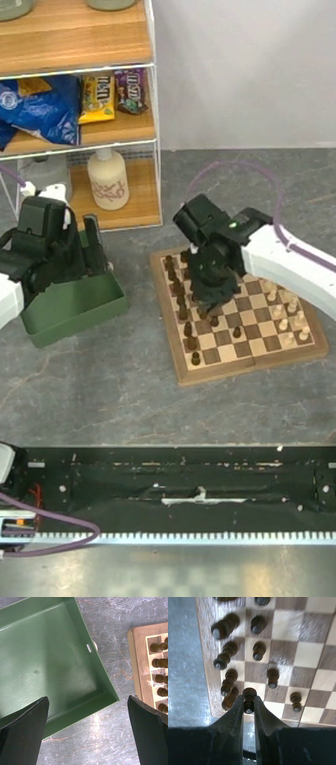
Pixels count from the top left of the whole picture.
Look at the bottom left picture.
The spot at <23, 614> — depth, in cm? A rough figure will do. ~24 centimetres
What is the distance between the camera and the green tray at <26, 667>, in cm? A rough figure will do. ~26 centimetres
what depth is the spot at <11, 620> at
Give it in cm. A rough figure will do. ~24 centimetres
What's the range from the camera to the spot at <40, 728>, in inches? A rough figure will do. ~5 inches
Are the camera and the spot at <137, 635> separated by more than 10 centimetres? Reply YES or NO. YES
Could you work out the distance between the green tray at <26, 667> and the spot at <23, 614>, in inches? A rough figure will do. ~3 inches
